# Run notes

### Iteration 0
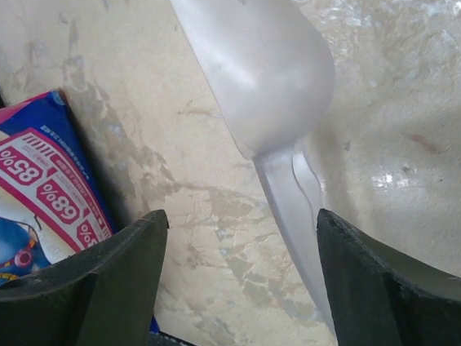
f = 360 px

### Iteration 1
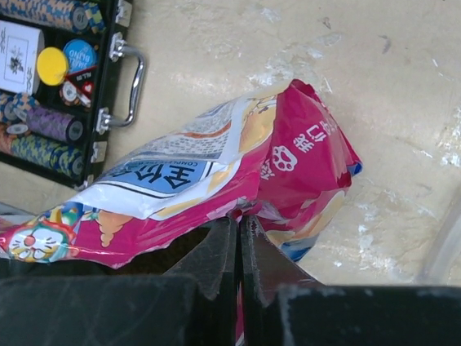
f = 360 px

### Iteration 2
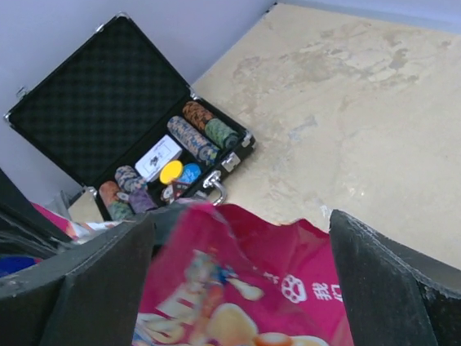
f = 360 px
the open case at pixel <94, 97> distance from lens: 0.697 metres
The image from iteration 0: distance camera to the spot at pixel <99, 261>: 0.090 metres
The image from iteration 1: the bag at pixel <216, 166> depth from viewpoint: 0.174 metres
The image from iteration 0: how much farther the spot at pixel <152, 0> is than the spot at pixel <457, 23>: 0.102 metres
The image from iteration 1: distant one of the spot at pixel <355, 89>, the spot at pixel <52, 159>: The spot at pixel <52, 159>
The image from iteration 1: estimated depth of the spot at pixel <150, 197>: 0.174 metres
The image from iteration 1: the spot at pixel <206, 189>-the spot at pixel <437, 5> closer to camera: The spot at pixel <206, 189>
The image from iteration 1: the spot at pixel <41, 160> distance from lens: 0.489 metres
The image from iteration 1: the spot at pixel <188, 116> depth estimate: 0.466 metres
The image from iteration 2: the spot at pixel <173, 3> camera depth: 0.793 metres
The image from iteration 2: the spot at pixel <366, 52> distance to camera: 0.619 metres
